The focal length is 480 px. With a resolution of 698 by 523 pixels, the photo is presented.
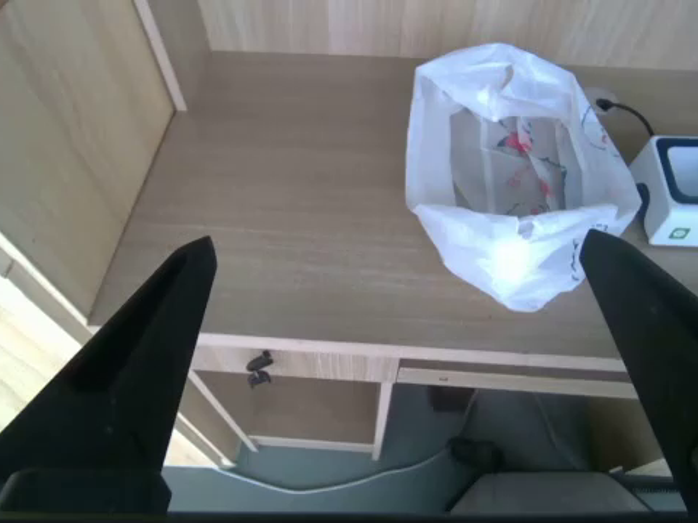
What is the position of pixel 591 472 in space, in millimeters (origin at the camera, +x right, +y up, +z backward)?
(536, -470, -1066)

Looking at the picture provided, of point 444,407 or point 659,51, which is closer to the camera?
point 659,51

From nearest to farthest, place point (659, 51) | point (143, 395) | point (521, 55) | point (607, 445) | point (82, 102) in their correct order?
1. point (143, 395)
2. point (82, 102)
3. point (521, 55)
4. point (659, 51)
5. point (607, 445)

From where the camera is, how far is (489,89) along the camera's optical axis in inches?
23.52

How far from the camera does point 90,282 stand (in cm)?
49.5

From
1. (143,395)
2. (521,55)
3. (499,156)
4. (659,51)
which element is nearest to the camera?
(143,395)

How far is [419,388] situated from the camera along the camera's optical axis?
1180 millimetres

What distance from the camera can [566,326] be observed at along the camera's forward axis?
1.605ft

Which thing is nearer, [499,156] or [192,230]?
[192,230]

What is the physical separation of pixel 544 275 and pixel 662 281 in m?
0.380

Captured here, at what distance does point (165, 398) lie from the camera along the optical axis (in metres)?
0.098

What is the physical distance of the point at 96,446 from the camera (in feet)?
0.252

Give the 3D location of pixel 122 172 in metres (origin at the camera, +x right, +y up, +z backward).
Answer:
(-0.254, 0.099, -0.545)

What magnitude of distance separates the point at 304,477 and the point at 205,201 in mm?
743

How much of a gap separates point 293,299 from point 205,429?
19.40 inches

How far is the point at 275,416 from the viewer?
1033 mm

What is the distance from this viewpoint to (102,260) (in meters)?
0.515

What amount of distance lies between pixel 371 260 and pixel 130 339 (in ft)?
1.473

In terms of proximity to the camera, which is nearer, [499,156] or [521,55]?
[521,55]

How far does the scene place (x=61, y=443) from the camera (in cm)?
7.3

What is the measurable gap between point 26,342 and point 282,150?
35.9 centimetres

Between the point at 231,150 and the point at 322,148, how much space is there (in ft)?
0.380

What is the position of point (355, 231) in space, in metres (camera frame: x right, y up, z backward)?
(0.006, 0.033, -0.556)
